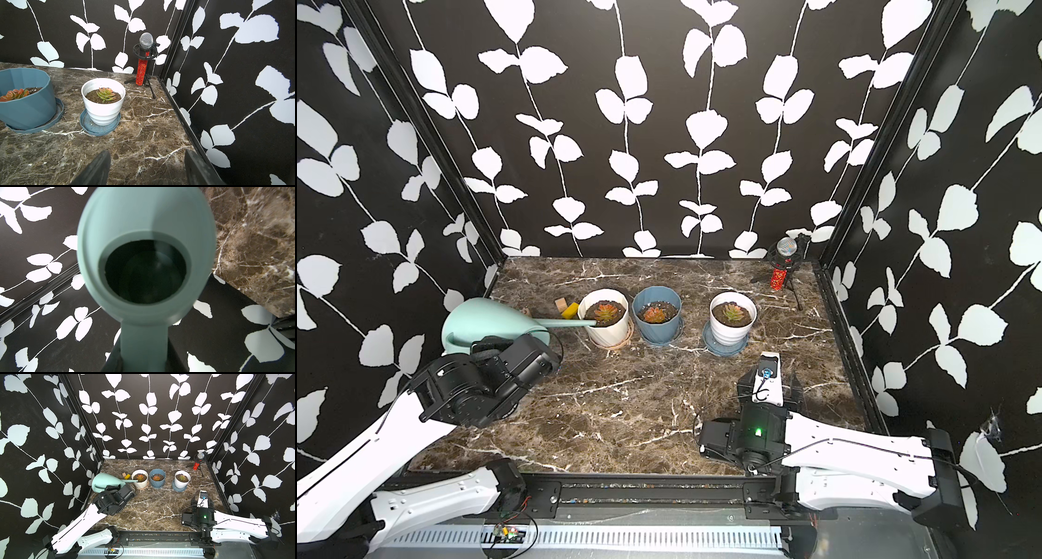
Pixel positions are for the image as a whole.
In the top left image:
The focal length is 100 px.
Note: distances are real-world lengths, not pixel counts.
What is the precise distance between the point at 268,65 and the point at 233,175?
337 millimetres

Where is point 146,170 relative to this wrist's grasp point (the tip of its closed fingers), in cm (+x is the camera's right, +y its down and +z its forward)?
(0.0, 15.8, 21.1)

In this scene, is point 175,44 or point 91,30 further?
point 175,44

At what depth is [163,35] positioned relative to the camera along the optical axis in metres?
0.616

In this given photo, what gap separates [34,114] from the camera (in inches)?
10.83

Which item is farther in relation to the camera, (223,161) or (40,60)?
(40,60)

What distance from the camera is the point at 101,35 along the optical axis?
53.5 cm

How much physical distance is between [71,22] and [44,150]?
1.616ft

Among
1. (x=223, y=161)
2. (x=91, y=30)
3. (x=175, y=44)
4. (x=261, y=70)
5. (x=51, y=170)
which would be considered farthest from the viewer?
(x=175, y=44)

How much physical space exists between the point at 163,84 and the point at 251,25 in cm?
50.2

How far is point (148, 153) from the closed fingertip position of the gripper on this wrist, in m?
0.281

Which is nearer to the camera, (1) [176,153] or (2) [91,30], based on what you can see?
(1) [176,153]

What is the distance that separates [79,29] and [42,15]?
130 millimetres

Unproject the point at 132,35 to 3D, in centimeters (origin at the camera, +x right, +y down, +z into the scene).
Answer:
(-7.7, -30.9, 57.0)

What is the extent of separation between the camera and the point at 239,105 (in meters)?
0.338

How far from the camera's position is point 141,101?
511 millimetres

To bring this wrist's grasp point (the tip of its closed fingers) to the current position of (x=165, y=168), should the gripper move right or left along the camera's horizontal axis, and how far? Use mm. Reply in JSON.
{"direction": "right", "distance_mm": 61}

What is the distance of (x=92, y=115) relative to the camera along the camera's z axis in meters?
0.320

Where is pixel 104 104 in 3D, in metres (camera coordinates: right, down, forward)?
(-0.115, 0.025, 0.283)

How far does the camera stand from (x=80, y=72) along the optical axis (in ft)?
1.831

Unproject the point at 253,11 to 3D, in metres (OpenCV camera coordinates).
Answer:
(0.320, -0.233, 0.308)

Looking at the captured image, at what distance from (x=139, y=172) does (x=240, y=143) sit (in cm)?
33.6

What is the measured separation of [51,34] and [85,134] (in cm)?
47.6

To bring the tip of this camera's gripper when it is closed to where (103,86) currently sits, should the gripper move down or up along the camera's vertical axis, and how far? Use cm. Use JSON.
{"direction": "up", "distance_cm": 8.0}

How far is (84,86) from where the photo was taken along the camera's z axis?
1.039 ft

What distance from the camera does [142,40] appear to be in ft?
1.245

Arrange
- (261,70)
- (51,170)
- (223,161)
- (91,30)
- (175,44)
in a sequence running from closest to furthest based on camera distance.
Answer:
(51,170) < (261,70) < (223,161) < (91,30) < (175,44)
